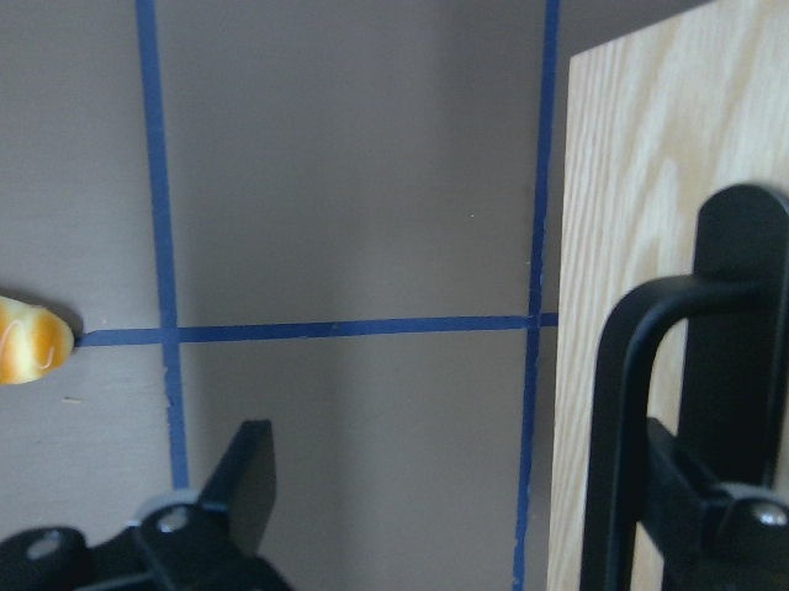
How far to the left or right of where the gripper is pointing is the handle bar at (623, 419)?
A) 4 cm right
B) 4 cm left
A
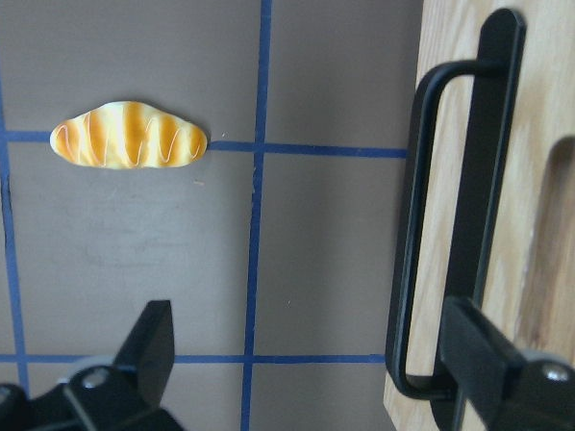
How far to the left or right of where the gripper is pointing is the handle at (460, 210)?
A) 8 cm right
B) 8 cm left
A
